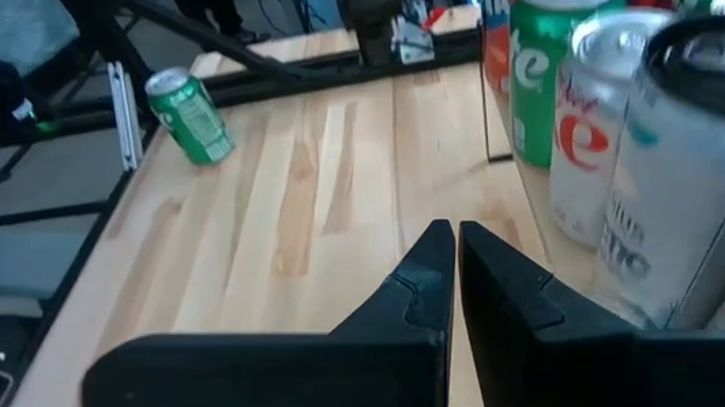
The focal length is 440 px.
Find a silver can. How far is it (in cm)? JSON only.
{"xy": [609, 37], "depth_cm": 19.9}
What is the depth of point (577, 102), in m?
0.197
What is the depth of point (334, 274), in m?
0.451
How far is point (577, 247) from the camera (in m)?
0.261
